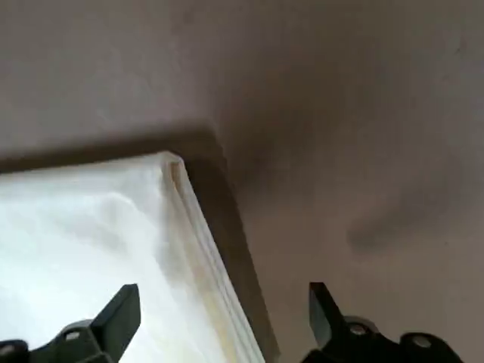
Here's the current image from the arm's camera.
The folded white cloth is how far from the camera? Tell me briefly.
Along the camera's viewing axis, the folded white cloth is 7.1 inches out.

